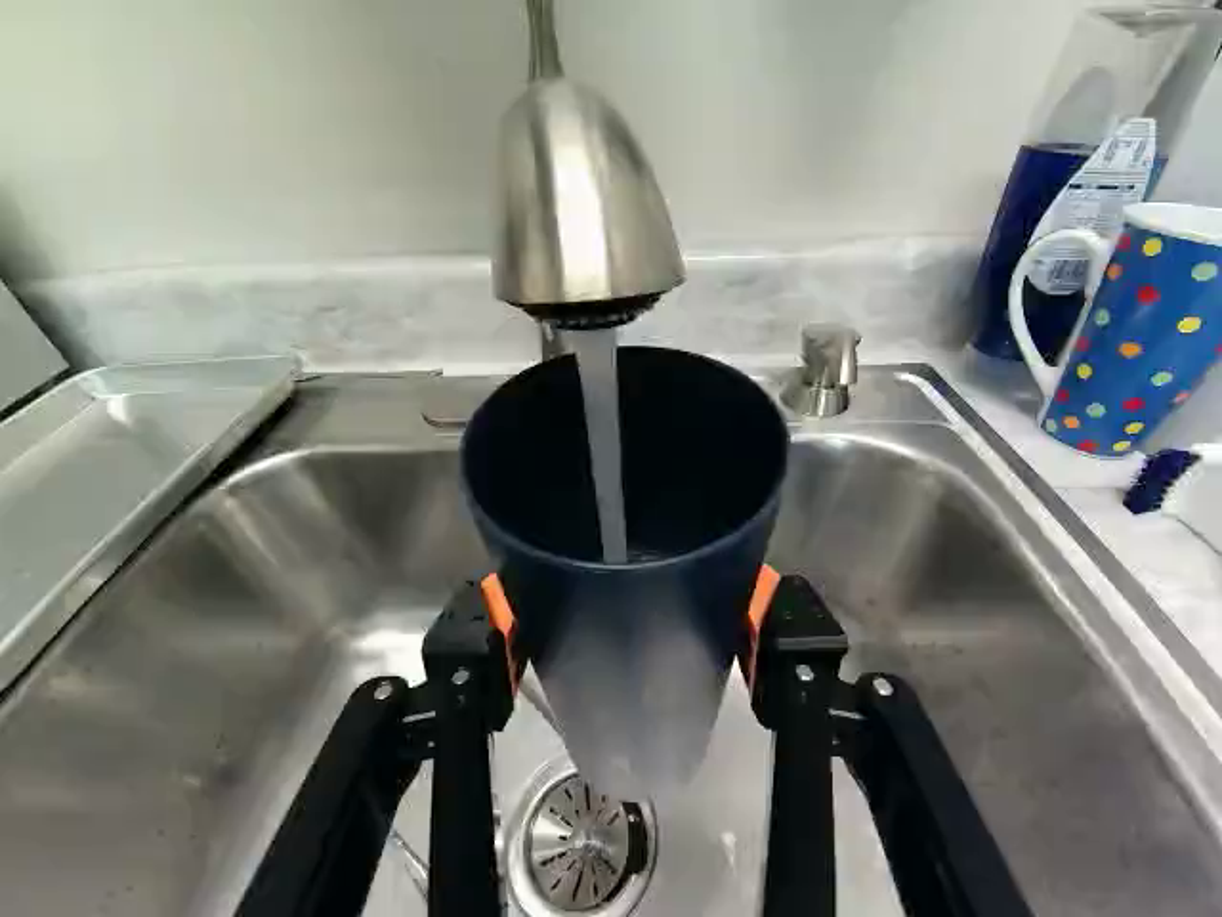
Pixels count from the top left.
<question>right or left: where does the faucet have to go to get to the mug?</question>
<answer>right</answer>
<question>is the drain left or right of the mug in this picture?</question>
<answer>left</answer>
<question>Is the faucet too wide to fit in a gripper that opens to 7.3cm?</question>
<answer>nope</answer>
<question>In this photo, which way must the drain travel vertically to reach the mug: up or down?</question>
<answer>up</answer>
<question>Take the drain as the reference point: in the frame, is the faucet up or down from it?</question>
<answer>up</answer>
